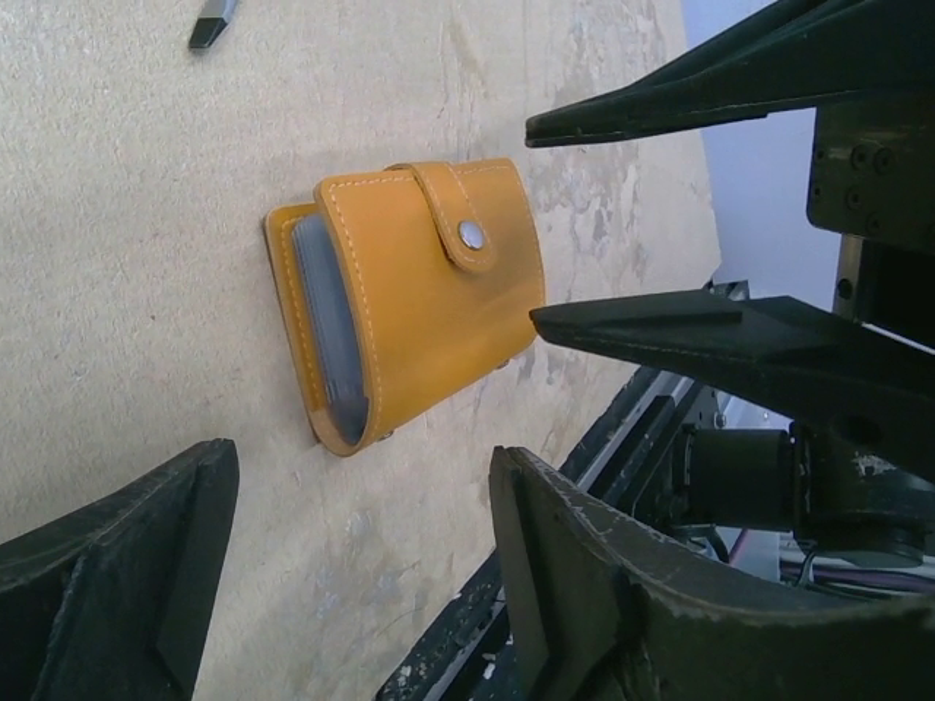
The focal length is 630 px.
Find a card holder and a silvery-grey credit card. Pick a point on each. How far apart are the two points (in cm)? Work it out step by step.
Card holder: pixel (405, 259), depth ≈ 17.3 cm
Silvery-grey credit card: pixel (310, 234), depth ≈ 17.1 cm
Gap in the image plane ≈ 2.7 cm
Depth gap = 17.3 − 17.1 = 0.2 cm
Distance = √(gap in the image plane² + depth gap²) = √(2.7² + 0.2²) = 2.7 cm
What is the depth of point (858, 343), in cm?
13.9
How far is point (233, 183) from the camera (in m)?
0.17
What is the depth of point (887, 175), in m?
0.15
